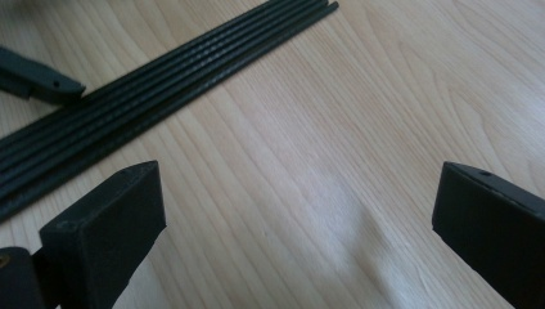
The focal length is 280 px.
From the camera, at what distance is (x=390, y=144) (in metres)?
0.142

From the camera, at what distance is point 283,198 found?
13.2 cm

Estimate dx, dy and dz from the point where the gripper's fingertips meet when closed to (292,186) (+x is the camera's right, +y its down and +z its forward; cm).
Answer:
(0.1, 0.9, 2.2)

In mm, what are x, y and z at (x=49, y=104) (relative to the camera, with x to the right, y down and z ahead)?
(-120, -27, 150)

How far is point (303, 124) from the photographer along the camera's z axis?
0.146 m

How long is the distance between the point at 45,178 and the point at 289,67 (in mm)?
136

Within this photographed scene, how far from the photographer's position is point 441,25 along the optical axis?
0.567 ft

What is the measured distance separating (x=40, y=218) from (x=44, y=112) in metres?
0.058

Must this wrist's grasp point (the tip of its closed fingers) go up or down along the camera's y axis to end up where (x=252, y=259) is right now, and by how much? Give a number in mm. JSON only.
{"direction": "down", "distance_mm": 39}

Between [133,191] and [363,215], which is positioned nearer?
[133,191]

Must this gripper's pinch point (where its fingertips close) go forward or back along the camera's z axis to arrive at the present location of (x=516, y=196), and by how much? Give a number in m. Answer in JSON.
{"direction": "back", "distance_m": 0.050}

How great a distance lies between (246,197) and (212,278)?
0.037 metres

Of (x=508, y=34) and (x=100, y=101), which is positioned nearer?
(x=100, y=101)

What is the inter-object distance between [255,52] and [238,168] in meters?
0.070

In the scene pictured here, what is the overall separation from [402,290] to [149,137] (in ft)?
0.452

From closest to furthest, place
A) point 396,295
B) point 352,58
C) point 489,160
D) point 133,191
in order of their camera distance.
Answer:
point 133,191 → point 396,295 → point 489,160 → point 352,58

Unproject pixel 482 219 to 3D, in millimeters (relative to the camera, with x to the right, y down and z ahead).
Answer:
(52, 16, 69)

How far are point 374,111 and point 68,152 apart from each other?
156mm

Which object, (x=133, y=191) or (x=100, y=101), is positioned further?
(x=100, y=101)

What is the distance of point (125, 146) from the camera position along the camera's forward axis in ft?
0.464

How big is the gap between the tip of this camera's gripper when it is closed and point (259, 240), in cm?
3.7

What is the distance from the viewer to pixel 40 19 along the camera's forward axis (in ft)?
0.568

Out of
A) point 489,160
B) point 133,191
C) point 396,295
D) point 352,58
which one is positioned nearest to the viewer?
point 133,191

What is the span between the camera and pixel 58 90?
128 millimetres

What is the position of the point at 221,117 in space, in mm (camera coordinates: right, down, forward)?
(-26, -19, 147)

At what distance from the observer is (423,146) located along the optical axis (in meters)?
0.142

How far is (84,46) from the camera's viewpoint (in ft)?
0.542
